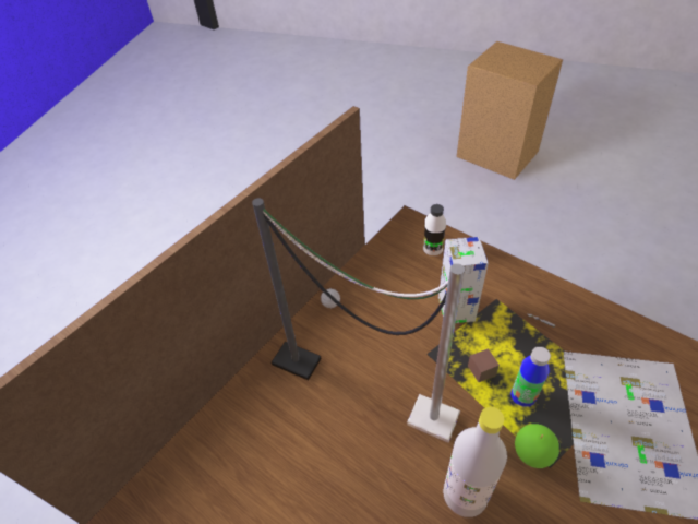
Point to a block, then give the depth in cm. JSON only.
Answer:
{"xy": [483, 365], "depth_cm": 102.6}

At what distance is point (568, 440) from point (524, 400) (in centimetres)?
10.2

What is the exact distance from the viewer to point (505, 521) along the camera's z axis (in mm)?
879

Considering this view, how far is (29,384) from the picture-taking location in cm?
86.8

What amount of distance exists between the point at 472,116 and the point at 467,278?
1540 mm

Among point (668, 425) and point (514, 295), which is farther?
point (514, 295)

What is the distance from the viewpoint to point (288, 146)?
2711mm

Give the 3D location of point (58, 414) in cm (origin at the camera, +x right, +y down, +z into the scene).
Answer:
(-52.3, 27.4, 94.6)

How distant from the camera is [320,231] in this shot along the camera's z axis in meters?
1.402

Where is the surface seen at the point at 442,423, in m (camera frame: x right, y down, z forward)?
(0.174, 0.300, 0.981)

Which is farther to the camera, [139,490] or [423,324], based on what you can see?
[139,490]

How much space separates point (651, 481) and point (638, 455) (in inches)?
1.81

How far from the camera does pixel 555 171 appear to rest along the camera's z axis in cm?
247.5

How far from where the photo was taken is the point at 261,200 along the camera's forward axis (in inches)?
30.08

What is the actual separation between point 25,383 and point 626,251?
2098 millimetres

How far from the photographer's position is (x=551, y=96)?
2321 millimetres

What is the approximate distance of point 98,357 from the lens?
96.4 centimetres

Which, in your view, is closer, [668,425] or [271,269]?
[271,269]

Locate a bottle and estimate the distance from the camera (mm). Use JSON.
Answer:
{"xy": [476, 465], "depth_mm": 740}
